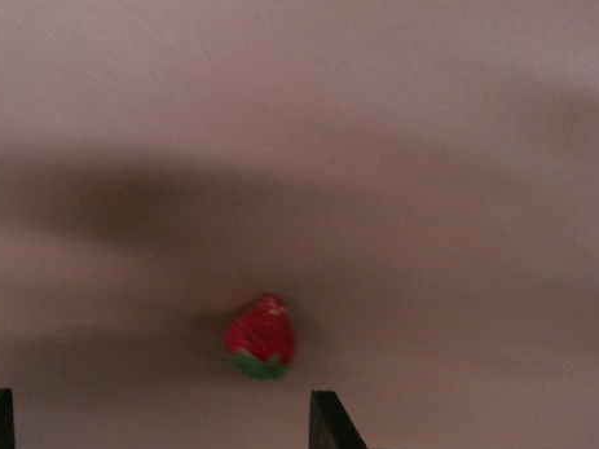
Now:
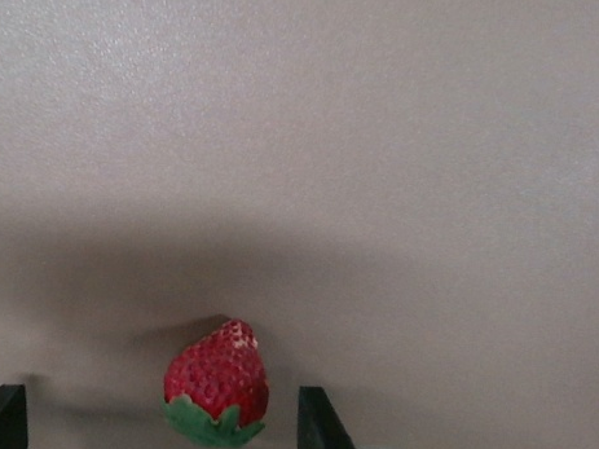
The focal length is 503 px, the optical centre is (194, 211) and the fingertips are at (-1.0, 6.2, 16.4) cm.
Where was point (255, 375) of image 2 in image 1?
[286, 332]
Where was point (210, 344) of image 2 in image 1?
[253, 313]
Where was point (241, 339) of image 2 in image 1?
[274, 308]
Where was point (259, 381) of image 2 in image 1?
[289, 335]
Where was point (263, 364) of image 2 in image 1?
[293, 321]
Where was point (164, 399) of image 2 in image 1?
[224, 348]
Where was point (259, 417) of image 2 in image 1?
[291, 358]
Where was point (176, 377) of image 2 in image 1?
[234, 337]
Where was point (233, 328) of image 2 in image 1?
[266, 299]
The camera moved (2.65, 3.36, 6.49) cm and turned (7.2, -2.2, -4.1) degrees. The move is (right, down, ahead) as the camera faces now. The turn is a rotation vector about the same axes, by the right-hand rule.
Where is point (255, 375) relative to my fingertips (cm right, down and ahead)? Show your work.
Same point in image 1: (286, 332)
Lens distortion: small
With the camera's turn undone = (286, 332) rotated by (-7.2, 2.2, 4.1) degrees = (299, 410)
Shift in x = 299 − 255 = 44 px
Pixels from centre = 299 − 194 = 105 px
Depth = (focal length × move right − pixels from centre × move ahead) / shift = (503 × 2.65 − 105 × 6.49) / 44 = (1332.95 − 681.45) / 44 = 651.5 / 44 = 14.8 cm
Right of the camera = (x − centre x) × depth / focal length = (255 − 194) × 14.8 / 503 = 1.8 cm
Down from the camera = (y − centre y) × depth / focal length = (375 − 211) × 14.8 / 503 = 4.8 cm
Offset = (right, down, depth) − fingertips = (1.8, 4.8, 14.8) − (-1.0, 6.2, 16.4) = (2.8, -1.4, -1.6) cm
Between the fingers? maybe
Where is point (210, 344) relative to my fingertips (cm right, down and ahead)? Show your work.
Same point in image 1: (253, 313)
Lens distortion: small
With the camera's turn undone = (253, 313) rotated by (-7.2, 2.2, 4.1) degrees = (265, 386)
Shift in x = 265 − 210 = 55 px
Pixels from centre = 265 − 194 = 71 px
Depth = (focal length × move right − pixels from centre × move ahead) / shift = (503 × 2.65 − 71 × 6.49) / 55 = (1332.95 − 460.79) / 55 = 872.16 / 55 = 15.9 cm
Right of the camera = (x − centre x) × depth / focal length = (210 − 194) × 15.9 / 503 = 0.5 cm
Down from the camera = (y − centre y) × depth / focal length = (344 − 211) × 15.9 / 503 = 4.2 cm
Offset = (right, down, depth) − fingertips = (0.5, 4.2, 15.9) − (-1.0, 6.2, 16.4) = (1.5, -2.0, -0.5) cm
Between the fingers? no
